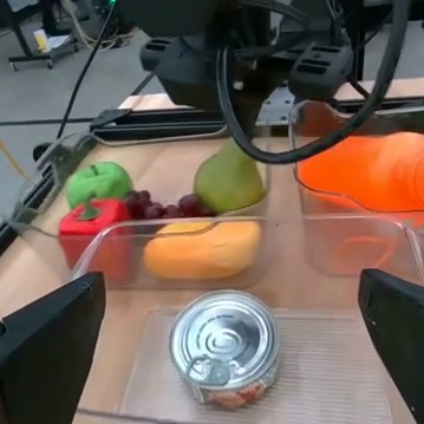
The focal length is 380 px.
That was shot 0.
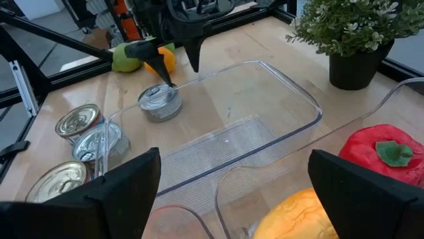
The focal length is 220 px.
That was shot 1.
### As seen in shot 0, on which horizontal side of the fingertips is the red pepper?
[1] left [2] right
[1]

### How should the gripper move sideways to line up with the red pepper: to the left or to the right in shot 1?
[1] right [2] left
[1]

